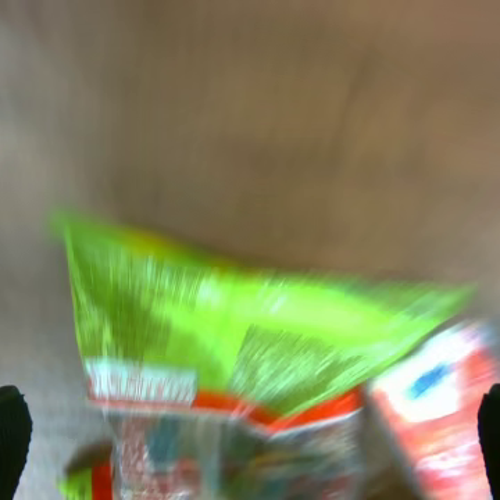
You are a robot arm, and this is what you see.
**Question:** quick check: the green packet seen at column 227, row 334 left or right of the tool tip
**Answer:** That's left.

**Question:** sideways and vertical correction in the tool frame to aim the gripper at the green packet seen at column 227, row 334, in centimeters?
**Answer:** Move 1.1cm to the left and 3.7cm down.

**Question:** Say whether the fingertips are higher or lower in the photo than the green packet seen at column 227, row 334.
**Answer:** The fingertips are lower in the photo.

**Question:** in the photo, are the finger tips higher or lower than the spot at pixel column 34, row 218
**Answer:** The finger tips are lower in the photo.

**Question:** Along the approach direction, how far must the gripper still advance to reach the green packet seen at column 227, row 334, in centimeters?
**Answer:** About 7.7cm along the axis.

